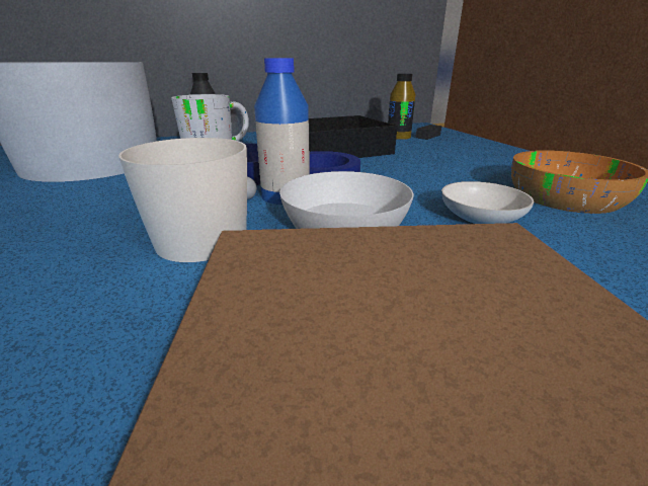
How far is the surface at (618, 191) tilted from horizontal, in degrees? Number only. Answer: 84
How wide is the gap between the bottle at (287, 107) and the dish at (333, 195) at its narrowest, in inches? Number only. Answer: 0.7
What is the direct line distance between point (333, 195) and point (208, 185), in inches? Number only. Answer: 6.5
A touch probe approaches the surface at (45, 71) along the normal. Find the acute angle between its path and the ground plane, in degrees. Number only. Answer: 0
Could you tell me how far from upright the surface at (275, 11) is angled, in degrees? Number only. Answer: 0
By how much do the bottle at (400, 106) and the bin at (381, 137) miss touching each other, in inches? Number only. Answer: 2.7
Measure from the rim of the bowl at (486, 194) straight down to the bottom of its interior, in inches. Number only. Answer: 0.9
